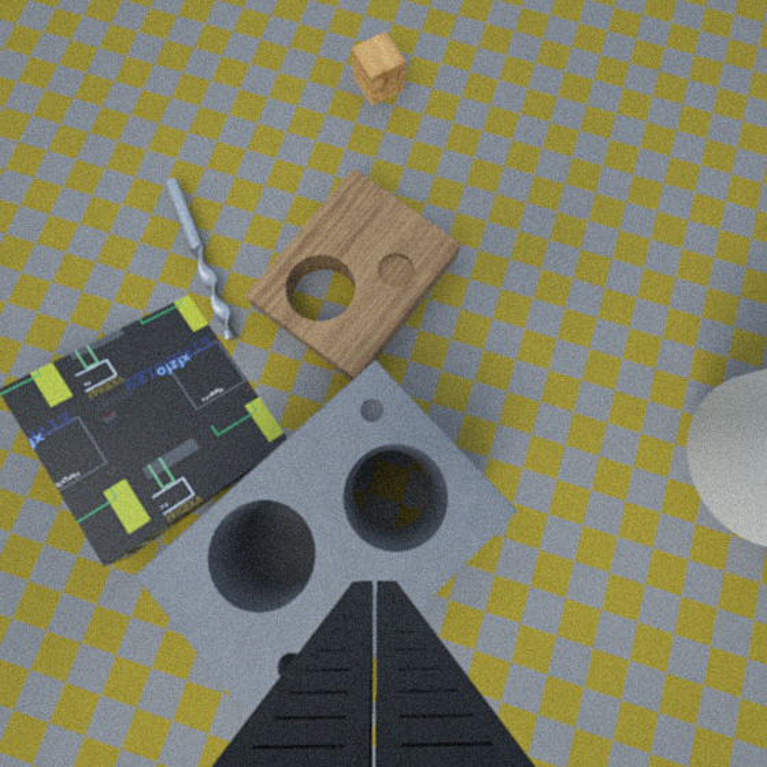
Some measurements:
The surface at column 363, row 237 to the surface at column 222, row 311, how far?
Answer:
0.074 m
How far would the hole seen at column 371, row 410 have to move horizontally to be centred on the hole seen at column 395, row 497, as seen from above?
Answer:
0.029 m
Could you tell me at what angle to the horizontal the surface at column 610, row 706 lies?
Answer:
0 degrees
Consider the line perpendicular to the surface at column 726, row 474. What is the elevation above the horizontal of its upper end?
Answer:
0 degrees
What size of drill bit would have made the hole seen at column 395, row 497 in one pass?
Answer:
0.034 m
